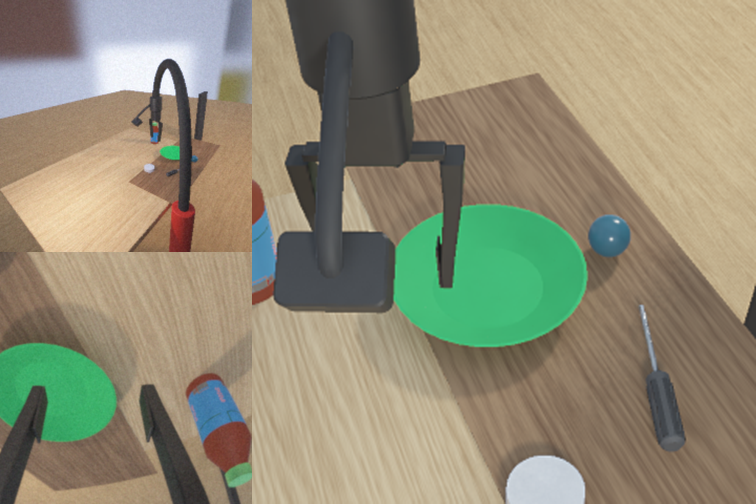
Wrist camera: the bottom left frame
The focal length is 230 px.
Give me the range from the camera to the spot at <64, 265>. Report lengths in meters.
0.205 meters
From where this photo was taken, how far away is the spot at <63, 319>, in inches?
9.5 inches
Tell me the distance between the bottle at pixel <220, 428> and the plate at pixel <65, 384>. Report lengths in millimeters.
198 millimeters
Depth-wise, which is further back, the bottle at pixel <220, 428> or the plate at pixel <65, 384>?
The plate
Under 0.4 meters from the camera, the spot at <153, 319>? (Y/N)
Y
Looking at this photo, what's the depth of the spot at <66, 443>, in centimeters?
38.6 centimeters
